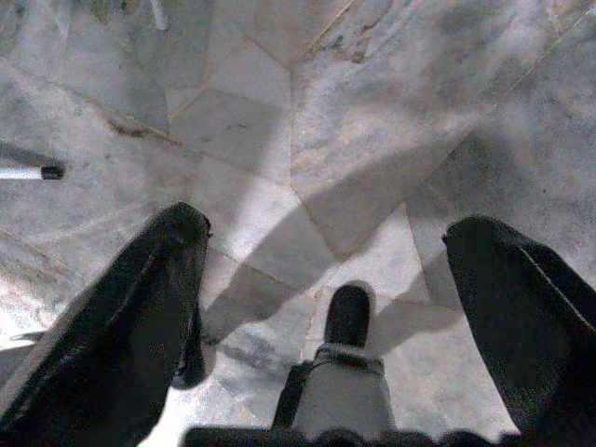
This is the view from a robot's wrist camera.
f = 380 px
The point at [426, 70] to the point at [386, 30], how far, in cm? 10.1
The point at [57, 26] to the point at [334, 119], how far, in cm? 59.5
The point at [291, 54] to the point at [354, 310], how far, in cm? 46.5
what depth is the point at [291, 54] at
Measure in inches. 27.0
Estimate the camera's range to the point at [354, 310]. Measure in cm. 62.4
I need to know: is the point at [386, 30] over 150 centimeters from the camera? No
